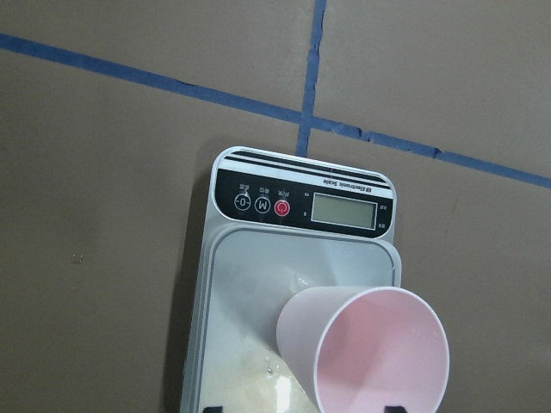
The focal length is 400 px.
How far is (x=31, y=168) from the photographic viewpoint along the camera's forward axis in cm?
25.7

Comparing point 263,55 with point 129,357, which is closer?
point 129,357

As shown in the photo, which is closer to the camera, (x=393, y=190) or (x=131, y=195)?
(x=131, y=195)

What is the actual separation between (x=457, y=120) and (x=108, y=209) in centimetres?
30.7

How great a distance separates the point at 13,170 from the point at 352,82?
258 millimetres

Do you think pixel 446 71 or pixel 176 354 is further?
pixel 446 71

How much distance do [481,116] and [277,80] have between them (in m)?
0.203

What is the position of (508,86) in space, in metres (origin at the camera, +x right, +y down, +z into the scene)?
(0.227, -0.120, 0.390)

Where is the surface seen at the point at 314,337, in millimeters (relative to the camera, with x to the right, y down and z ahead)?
(19, 64, 198)

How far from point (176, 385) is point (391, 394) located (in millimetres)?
145

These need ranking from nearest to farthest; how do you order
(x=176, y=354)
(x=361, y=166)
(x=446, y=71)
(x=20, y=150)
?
(x=20, y=150) → (x=176, y=354) → (x=361, y=166) → (x=446, y=71)

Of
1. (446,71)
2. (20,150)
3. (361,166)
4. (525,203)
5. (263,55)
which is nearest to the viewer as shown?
(20,150)

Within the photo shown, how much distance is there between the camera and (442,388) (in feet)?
0.703

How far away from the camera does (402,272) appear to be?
13.48 inches

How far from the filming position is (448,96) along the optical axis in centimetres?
36.6

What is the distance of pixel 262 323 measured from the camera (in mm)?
268

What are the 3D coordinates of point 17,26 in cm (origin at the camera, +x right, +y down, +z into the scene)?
(-16.7, -11.9, 25.8)

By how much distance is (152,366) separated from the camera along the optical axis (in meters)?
0.275

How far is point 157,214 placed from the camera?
0.921 feet

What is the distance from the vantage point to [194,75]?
0.961 ft

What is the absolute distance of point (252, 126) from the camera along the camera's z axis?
0.305 m

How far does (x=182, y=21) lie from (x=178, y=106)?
0.063m
